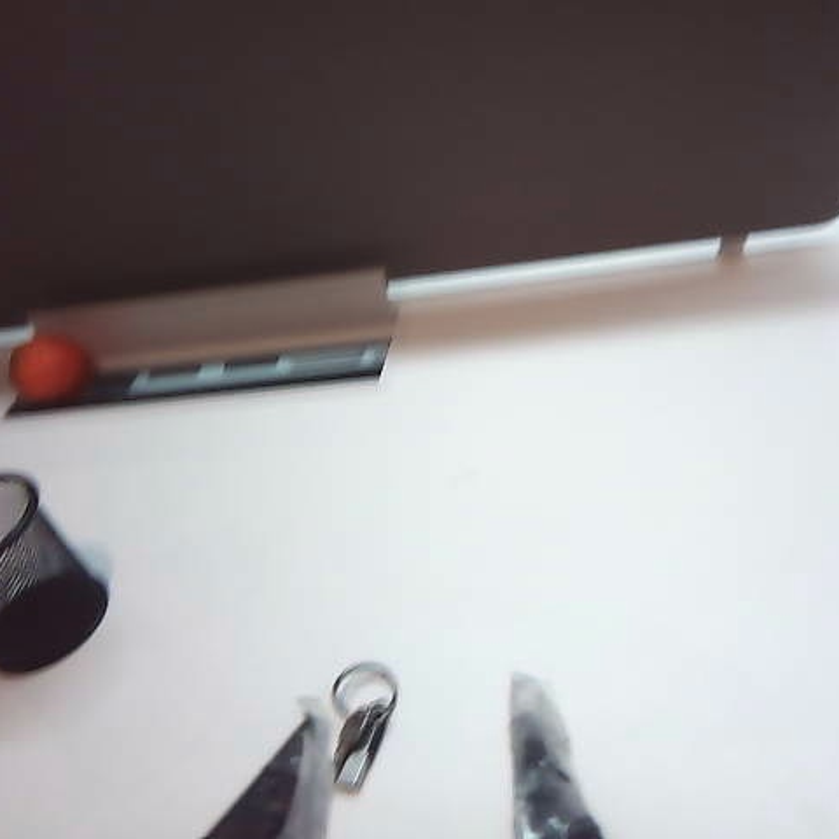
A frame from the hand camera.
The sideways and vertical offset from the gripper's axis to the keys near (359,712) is 7.1 cm left and 28.5 cm down.
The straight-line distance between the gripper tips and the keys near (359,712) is 37.0 cm.
